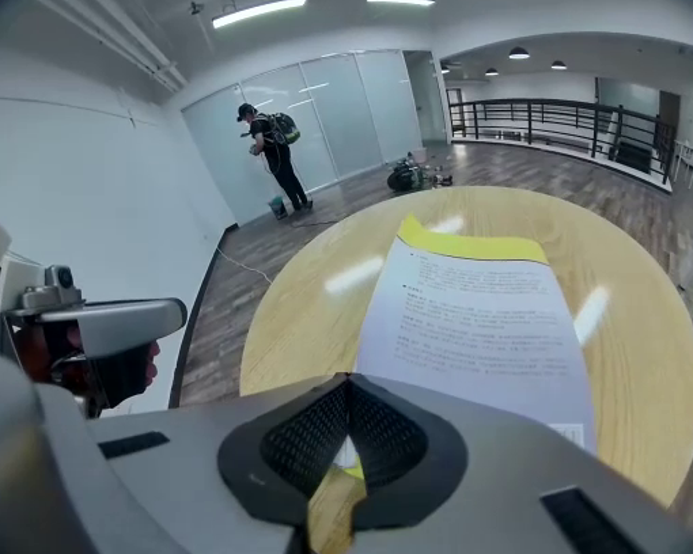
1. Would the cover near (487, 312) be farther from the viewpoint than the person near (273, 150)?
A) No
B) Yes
A)
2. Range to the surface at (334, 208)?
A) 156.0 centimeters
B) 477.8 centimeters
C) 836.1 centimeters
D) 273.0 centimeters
D)
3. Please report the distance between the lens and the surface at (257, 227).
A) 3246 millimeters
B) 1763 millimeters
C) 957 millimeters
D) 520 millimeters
A)
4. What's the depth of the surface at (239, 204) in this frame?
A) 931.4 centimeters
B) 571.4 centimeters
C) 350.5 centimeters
C)
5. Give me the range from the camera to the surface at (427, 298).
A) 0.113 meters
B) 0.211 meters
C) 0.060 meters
B)
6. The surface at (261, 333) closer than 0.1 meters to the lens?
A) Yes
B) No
B)
